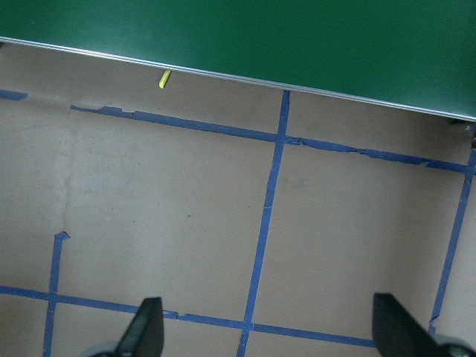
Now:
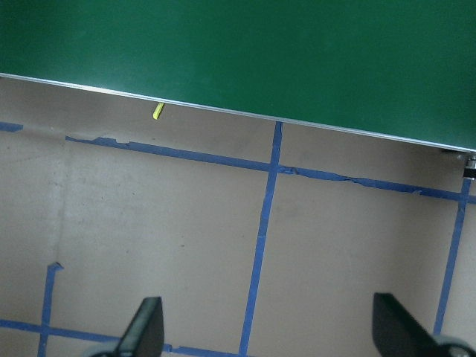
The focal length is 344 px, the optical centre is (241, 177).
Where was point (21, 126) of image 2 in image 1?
[25, 95]
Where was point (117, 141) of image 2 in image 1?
[123, 111]
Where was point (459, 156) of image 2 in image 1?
[467, 127]
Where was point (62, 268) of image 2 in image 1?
[68, 237]
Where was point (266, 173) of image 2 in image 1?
[273, 144]
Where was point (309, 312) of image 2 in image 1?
[314, 281]
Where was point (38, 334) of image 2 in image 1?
[46, 301]
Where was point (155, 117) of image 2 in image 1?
[162, 86]
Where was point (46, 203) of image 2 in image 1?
[52, 172]
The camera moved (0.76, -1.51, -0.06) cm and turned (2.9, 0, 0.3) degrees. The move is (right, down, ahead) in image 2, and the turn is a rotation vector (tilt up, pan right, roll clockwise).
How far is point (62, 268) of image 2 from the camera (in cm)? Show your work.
Match in image 1: (68, 237)
Lens distortion: small
With the camera's turn undone = (68, 237) rotated by (-2.9, 0, -0.3) degrees = (67, 256)
Parallax in y = 256 - 268 = -12 px
Pixels from centre = 256 - 177 = 79 px
Depth = (focal length * move down - pixels from centre * move ahead) / parallax = (344 * (-1.51) - 79 * (-0.06)) / (-12) = (-519.44 - (-4.74)) / (-12) = -514.7 / (-12) = 42.9 cm
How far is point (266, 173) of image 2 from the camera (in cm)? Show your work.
Match in image 1: (273, 144)
Lens distortion: small
With the camera's turn undone = (273, 144) rotated by (-2.9, 0, -0.3) degrees = (273, 161)
Parallax in y = 161 - 173 = -12 px
Pixels from centre = 161 - 177 = -16 px
Depth = (focal length * move down - pixels from centre * move ahead) / parallax = (344 * (-1.51) - (-16) * (-0.06)) / (-12) = (-519.44 - 0.96) / (-12) = -520.4 / (-12) = 43.4 cm
